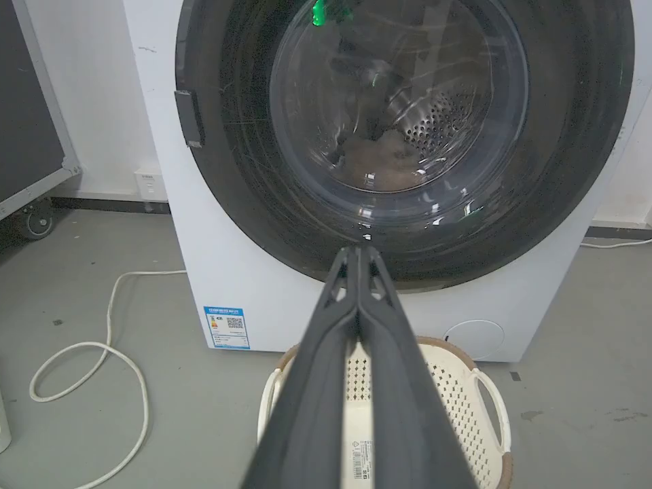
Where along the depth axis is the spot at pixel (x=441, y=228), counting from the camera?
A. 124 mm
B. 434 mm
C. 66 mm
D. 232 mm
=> B.
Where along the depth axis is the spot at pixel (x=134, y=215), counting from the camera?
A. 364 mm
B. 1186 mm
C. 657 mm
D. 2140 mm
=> B.
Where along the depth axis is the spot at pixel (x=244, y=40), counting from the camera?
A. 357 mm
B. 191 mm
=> A.
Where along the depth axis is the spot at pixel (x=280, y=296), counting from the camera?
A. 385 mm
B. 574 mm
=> B.
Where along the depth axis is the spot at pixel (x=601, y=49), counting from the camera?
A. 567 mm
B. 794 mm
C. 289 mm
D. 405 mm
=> C.
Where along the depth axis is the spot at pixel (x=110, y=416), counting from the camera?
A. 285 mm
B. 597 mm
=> B.
